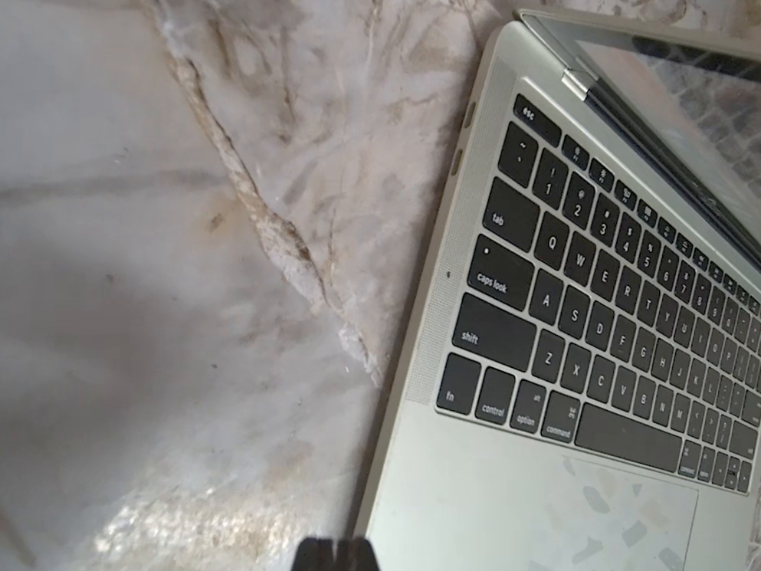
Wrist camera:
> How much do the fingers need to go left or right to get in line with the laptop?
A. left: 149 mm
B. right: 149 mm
B
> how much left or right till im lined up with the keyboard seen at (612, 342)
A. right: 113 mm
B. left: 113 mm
A
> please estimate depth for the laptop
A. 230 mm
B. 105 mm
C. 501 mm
A
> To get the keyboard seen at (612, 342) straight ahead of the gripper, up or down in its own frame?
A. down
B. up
A
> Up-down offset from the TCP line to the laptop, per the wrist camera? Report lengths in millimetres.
up: 14 mm
